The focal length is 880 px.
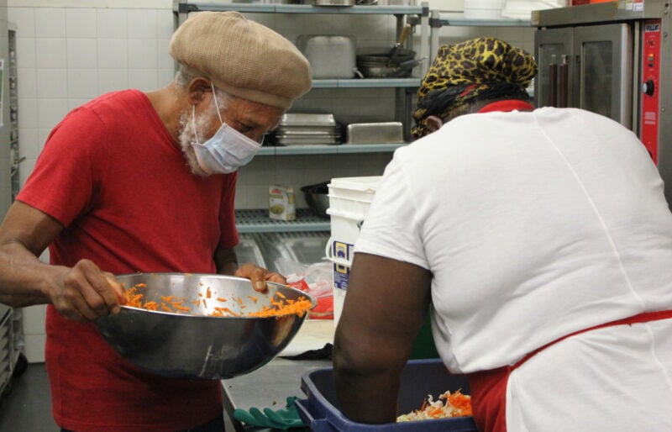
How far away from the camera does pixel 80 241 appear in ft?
5.92

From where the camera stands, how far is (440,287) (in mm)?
1455

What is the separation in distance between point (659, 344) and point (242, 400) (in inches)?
40.6

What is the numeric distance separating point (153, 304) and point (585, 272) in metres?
0.82

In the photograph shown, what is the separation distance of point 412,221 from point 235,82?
1.95 ft

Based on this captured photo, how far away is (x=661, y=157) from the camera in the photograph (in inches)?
128

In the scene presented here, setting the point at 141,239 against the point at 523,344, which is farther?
the point at 141,239

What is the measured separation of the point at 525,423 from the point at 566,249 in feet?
0.94

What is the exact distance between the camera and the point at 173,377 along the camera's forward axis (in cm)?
168

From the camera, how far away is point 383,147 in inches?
204

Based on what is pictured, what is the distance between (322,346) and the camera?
2520 millimetres

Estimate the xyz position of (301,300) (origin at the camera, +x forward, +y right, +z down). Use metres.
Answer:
(1.80, -0.07, 0.17)

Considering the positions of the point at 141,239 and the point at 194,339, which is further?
the point at 141,239

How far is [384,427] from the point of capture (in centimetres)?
156

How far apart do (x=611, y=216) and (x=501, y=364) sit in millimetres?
305

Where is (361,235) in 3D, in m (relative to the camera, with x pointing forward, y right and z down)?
(1.49, 0.04, 0.03)

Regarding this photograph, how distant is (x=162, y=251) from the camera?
186 cm

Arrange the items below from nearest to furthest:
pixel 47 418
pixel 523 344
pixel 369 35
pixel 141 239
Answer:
pixel 523 344, pixel 141 239, pixel 47 418, pixel 369 35

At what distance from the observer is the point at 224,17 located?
186 cm

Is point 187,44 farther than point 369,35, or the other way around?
point 369,35

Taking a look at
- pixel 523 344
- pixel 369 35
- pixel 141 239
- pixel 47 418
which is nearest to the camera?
pixel 523 344

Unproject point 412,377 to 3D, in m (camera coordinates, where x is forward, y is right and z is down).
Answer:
(2.00, 0.17, 0.37)

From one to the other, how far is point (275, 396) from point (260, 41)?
860mm
